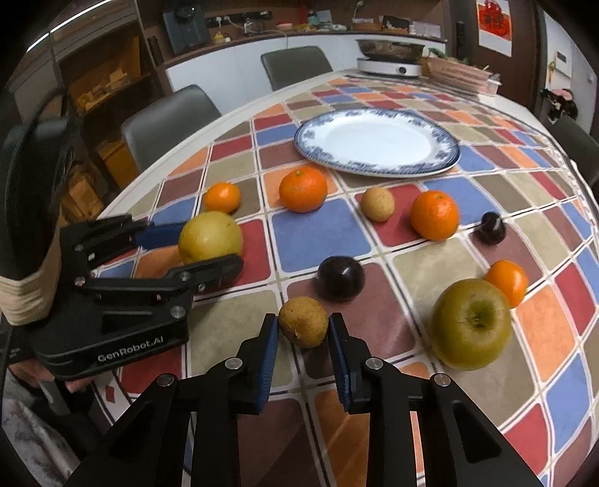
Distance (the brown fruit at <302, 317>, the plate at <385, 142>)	0.251 m
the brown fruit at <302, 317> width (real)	0.025 m
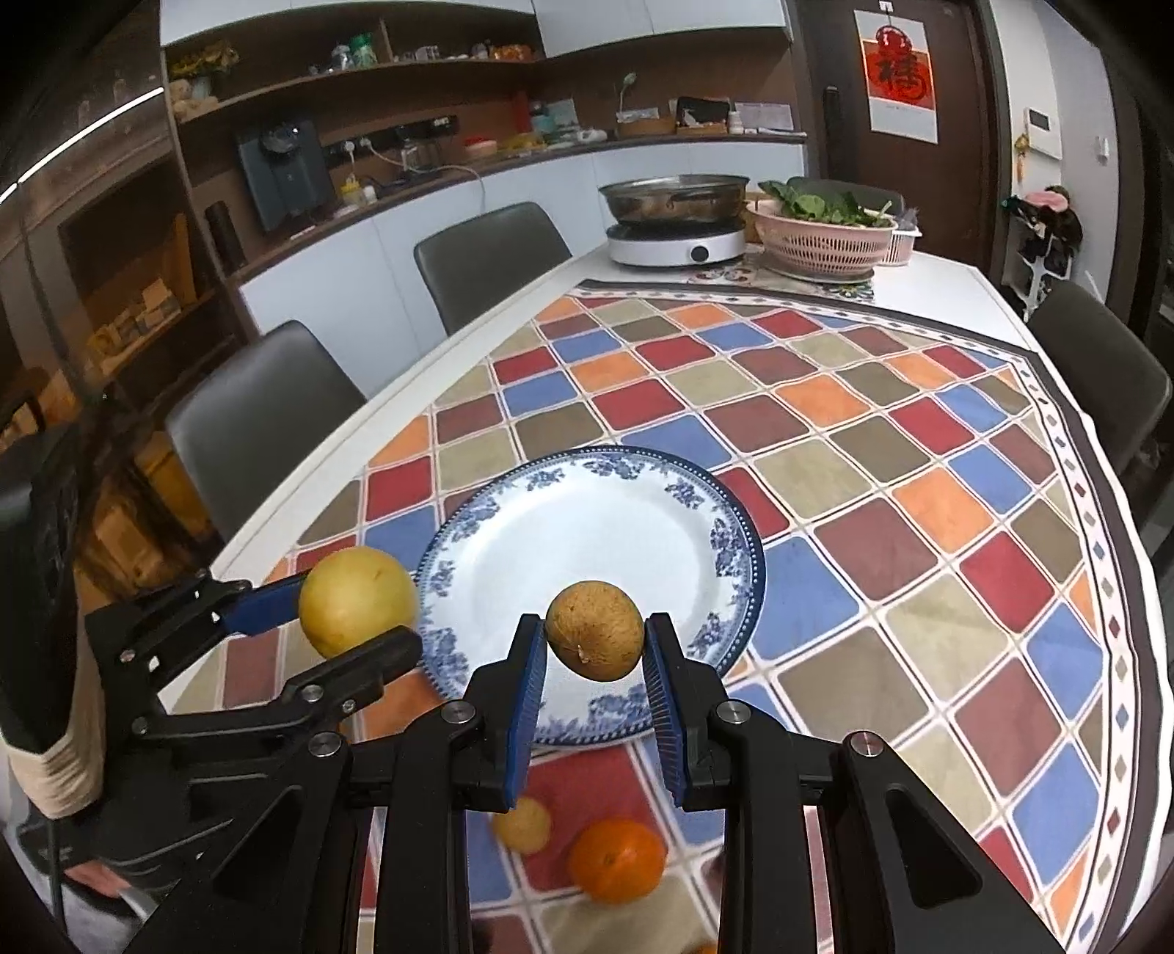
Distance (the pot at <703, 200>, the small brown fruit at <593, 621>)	0.673 m
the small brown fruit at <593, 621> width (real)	0.028 m
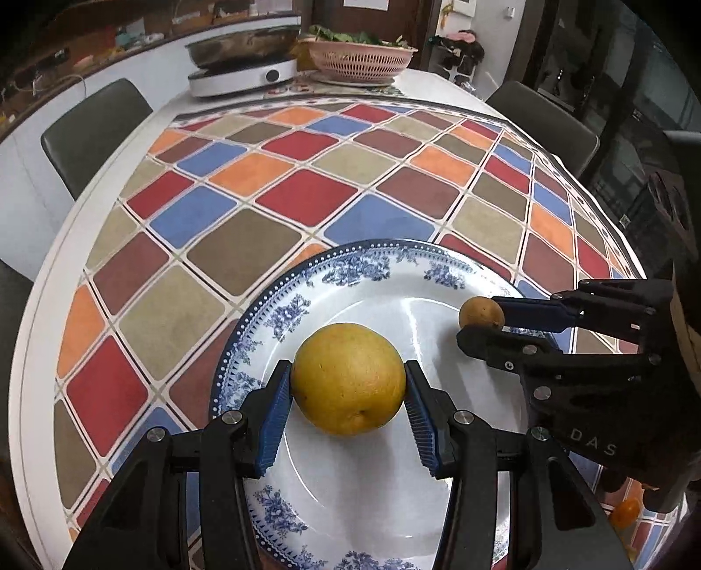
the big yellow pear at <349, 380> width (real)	0.046 m
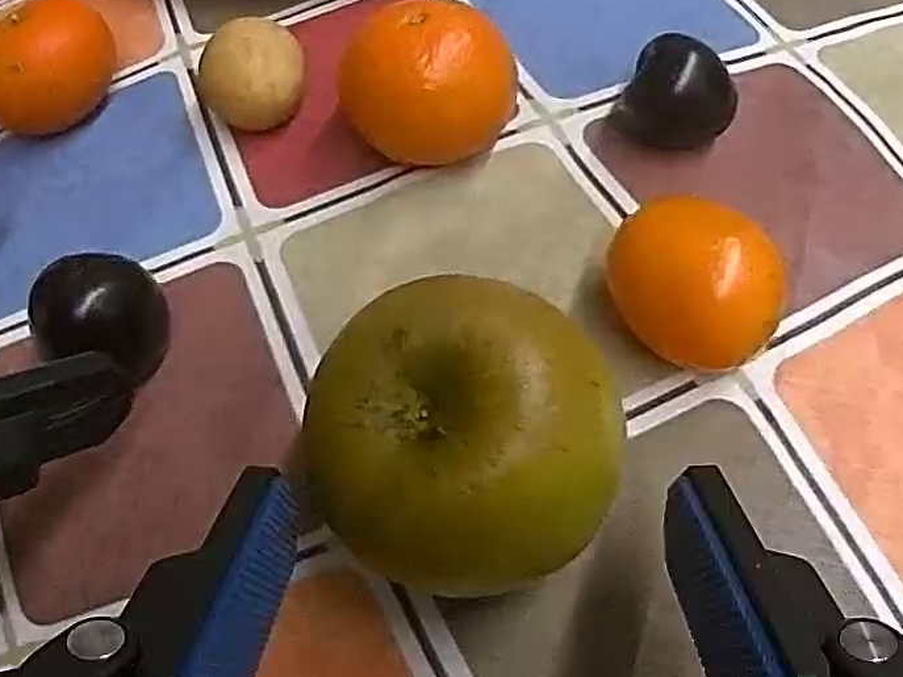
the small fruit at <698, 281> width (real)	0.034 m
